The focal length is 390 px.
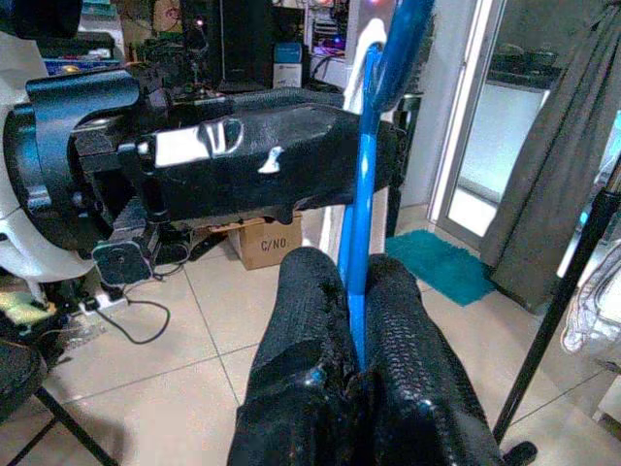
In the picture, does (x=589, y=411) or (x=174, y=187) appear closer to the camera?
(x=174, y=187)

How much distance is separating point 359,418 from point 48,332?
120.8 cm

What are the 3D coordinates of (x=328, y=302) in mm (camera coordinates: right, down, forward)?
(4, 14, 74)

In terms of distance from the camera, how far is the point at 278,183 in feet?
0.311

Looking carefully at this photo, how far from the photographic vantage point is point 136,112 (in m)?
0.112

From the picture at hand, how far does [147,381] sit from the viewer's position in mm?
996

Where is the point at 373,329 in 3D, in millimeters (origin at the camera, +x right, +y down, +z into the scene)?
(12, 18, 71)

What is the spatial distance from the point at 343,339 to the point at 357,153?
0.043m

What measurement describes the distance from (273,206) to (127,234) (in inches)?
1.59

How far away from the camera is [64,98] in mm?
110

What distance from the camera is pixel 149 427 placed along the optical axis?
35.50 inches

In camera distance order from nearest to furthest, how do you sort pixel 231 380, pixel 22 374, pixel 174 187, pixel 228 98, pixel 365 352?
1. pixel 365 352
2. pixel 174 187
3. pixel 228 98
4. pixel 22 374
5. pixel 231 380

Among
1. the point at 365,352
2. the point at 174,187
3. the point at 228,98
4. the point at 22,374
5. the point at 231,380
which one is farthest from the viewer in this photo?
the point at 231,380

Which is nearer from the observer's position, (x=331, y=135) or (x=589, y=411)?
(x=331, y=135)

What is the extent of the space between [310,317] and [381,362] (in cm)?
1.4

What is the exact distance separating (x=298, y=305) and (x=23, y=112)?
0.337 ft

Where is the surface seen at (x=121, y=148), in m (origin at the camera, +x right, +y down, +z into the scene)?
(-0.046, -0.020, 0.097)

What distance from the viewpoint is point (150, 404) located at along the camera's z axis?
3.101ft

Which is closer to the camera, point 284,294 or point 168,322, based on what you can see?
point 284,294

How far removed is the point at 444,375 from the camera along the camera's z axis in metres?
0.062

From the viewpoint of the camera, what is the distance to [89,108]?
109 millimetres

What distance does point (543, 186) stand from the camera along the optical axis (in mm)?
1286
